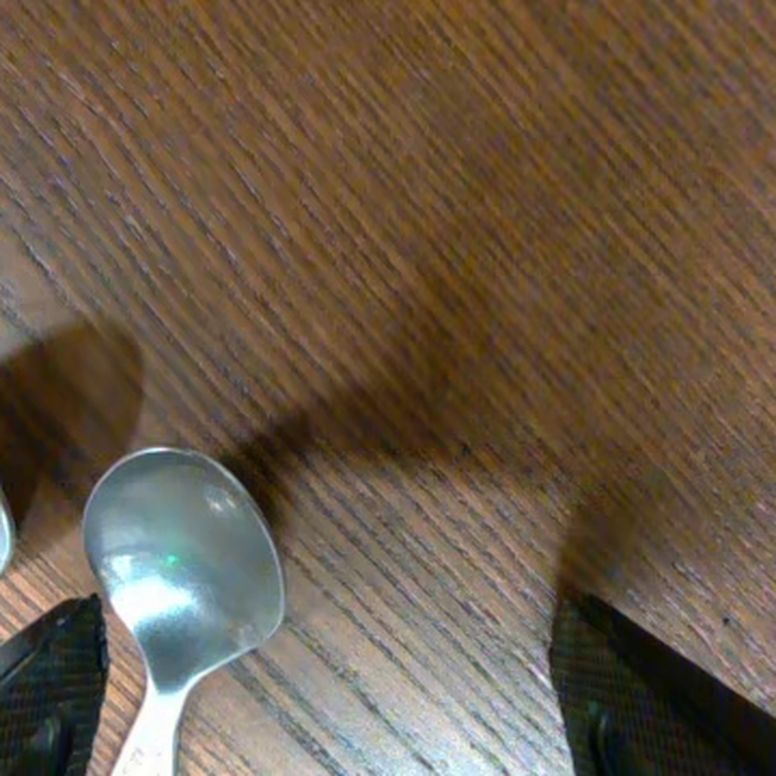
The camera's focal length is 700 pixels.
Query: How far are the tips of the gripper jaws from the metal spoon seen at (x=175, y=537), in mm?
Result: Around 25 mm, I'd say.
